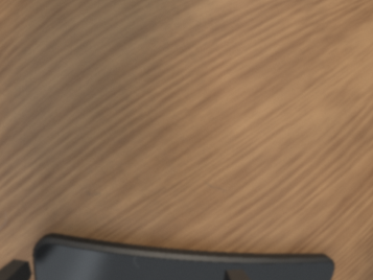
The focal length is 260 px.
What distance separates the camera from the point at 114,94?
9.5 cm

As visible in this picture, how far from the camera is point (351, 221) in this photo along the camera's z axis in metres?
0.12

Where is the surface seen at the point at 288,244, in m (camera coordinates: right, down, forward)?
(0.049, 0.048, 0.109)

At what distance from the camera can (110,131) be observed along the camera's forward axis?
0.10m

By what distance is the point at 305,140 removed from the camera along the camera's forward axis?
108 mm

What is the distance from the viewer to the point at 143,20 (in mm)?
95

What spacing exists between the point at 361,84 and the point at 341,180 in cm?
5.0

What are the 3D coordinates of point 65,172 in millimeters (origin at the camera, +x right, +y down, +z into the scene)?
(-47, 12, 93)

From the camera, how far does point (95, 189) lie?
96 mm

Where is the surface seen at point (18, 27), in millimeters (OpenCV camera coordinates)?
(-69, -50, 87)

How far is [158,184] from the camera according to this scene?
0.325 ft

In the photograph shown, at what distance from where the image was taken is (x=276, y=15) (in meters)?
0.10

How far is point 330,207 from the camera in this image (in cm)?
11.2
